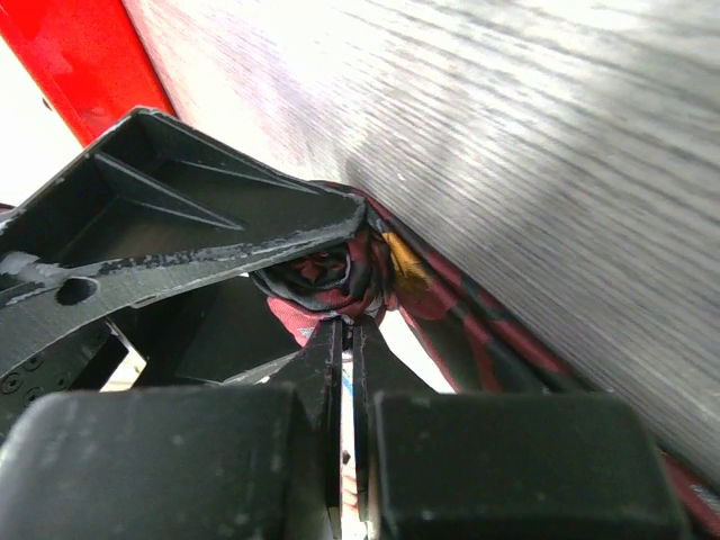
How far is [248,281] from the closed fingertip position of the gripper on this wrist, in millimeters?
67

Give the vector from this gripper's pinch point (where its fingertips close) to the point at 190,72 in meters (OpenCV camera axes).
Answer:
(-0.095, -0.130, 0.099)

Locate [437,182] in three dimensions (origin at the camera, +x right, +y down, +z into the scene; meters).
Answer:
(0.018, -0.020, 0.104)

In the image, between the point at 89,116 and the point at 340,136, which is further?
the point at 89,116

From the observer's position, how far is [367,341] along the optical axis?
0.365ft

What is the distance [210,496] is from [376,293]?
0.109 meters

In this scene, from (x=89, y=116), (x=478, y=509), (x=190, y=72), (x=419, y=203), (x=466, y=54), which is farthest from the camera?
(x=89, y=116)

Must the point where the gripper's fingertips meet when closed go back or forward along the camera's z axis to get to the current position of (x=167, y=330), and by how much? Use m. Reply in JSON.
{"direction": "forward", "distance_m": 0.032}

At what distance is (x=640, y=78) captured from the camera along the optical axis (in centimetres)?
5.4

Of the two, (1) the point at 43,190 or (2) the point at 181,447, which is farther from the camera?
(1) the point at 43,190

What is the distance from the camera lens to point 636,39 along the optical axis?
52 mm

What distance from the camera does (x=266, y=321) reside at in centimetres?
18.2

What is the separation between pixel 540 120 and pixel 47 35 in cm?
33.7

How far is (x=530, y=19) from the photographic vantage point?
6.2 centimetres

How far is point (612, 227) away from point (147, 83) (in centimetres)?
36.6

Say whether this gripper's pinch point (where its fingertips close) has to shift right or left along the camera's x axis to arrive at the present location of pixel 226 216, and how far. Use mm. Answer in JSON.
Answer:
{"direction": "left", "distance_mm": 37}

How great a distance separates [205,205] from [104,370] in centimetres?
8.5

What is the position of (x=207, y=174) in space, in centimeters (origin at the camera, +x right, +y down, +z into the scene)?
(-5.1, -3.1, 14.5)

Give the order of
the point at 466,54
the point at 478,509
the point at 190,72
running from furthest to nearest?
the point at 190,72 → the point at 466,54 → the point at 478,509

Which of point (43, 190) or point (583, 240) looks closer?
point (583, 240)

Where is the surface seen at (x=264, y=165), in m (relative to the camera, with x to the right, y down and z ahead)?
(-0.031, -0.033, 0.142)

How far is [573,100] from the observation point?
0.063 m

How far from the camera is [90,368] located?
16.1 cm

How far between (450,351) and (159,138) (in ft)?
0.379

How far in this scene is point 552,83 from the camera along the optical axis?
0.212 feet

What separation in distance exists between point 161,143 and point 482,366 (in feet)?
0.403

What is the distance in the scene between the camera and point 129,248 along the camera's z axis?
0.413ft
